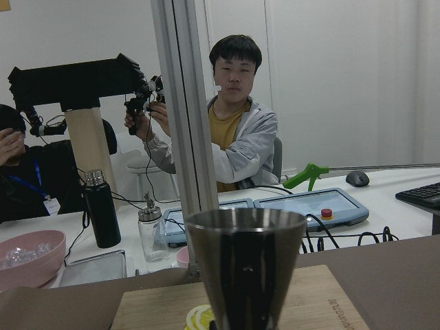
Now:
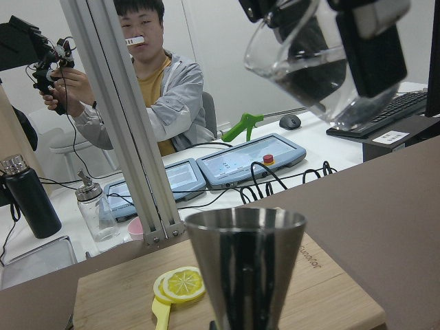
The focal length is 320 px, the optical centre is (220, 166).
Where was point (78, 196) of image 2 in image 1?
[140, 216]
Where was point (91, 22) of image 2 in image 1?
[178, 70]
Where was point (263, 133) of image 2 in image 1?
[326, 186]
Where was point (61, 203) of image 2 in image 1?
[125, 219]
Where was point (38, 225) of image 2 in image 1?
[102, 235]
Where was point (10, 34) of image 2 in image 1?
[115, 67]
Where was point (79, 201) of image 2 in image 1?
[140, 220]
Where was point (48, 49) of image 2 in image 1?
[142, 83]
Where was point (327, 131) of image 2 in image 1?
[397, 195]
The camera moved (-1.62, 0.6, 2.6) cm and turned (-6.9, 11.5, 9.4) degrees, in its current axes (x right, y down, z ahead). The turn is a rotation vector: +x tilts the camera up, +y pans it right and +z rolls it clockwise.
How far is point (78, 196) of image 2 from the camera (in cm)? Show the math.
Same point in image 1: (140, 216)
Lens distortion: small
Corrected for the turn = (140, 216) rotated by (6.9, -11.5, -9.4) degrees = (76, 198)
Shift in x = 76 - 78 = -2 px, too small to triangulate
Depth ≈ 65.6 cm
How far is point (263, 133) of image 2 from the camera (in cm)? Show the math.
Same point in image 1: (326, 186)
Lens distortion: small
Corrected for the turn = (326, 186) rotated by (6.9, -11.5, -9.4) degrees = (257, 136)
Shift in x = 257 - 263 = -6 px, too small to triangulate
Depth ≈ 120.7 cm
